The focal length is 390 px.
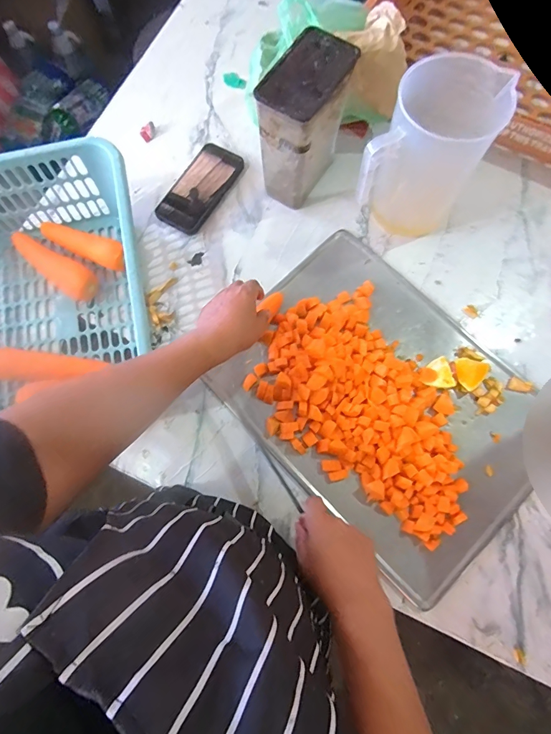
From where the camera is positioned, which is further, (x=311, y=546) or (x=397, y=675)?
(x=311, y=546)

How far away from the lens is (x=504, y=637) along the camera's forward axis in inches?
18.32

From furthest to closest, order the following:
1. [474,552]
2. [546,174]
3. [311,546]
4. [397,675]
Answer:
1. [546,174]
2. [474,552]
3. [311,546]
4. [397,675]

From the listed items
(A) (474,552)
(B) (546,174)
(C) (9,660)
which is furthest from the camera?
(B) (546,174)

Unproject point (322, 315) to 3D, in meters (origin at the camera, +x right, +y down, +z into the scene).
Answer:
(0.071, -0.077, 0.580)

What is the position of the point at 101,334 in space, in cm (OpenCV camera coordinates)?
(-27.1, -5.1, 59.9)

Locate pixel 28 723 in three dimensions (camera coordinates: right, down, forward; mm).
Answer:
(-89, 129, 140)

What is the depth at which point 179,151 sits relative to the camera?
689mm

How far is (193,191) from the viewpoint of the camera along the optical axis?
2.178 ft

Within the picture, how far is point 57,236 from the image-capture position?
0.64 m

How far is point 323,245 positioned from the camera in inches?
24.48

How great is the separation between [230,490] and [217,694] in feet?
1.16

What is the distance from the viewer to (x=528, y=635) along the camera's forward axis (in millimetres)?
470

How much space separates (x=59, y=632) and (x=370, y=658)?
0.885 feet

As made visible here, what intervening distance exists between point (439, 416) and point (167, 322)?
420 mm

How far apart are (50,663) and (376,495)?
42.1cm

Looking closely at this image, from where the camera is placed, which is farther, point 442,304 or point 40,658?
point 442,304

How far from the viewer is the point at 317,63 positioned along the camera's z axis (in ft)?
1.61

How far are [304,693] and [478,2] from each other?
1.15m

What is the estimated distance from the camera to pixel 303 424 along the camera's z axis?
0.54m

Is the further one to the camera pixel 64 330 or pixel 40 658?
pixel 64 330

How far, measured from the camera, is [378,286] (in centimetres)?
59.7

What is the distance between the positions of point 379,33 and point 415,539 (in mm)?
681
